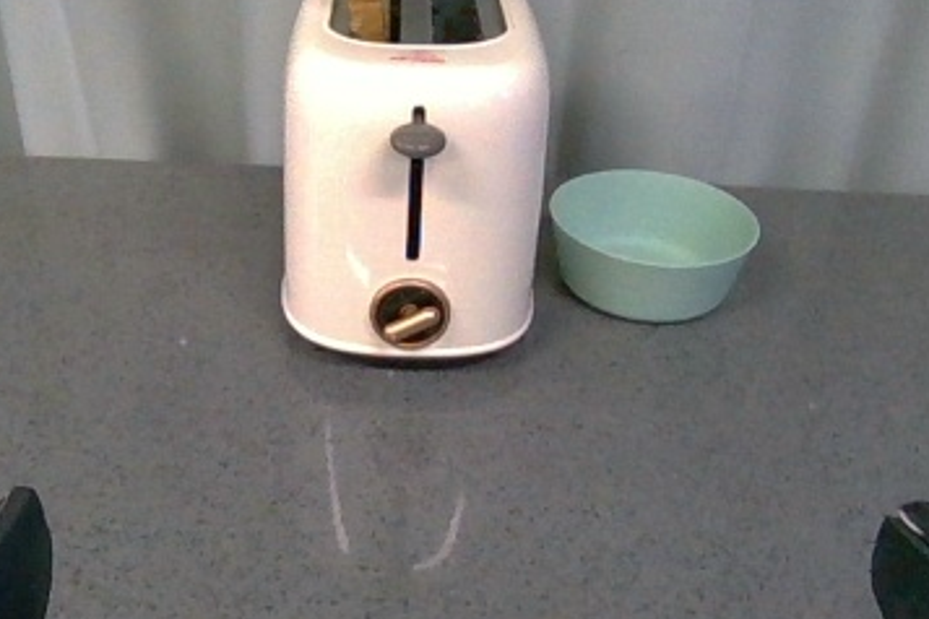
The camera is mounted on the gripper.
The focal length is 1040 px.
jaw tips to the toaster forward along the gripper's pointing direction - 0.35 metres.
